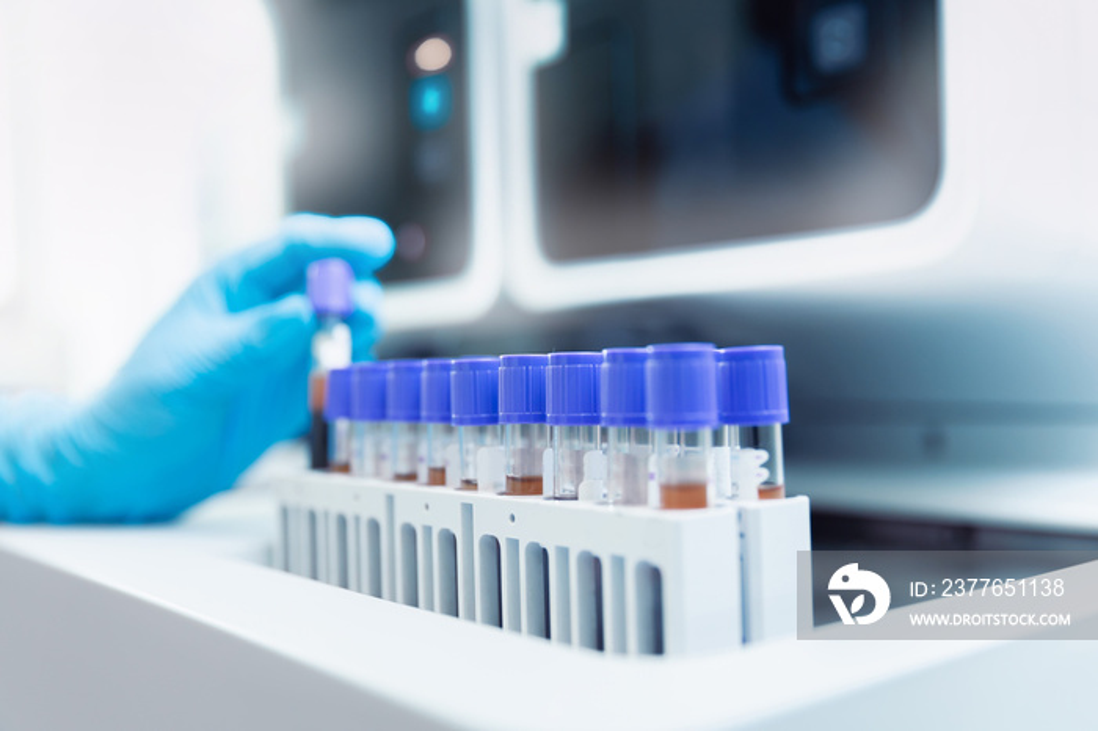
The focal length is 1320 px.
Question: How much length does the test tube at x=327, y=342 have? Roughly is fine.
Answer: 7 cm

Question: Which is at a greater distance from the camera, the purple test tube cap at x=681, y=386 or the test tube at x=327, y=342?
Answer: the test tube

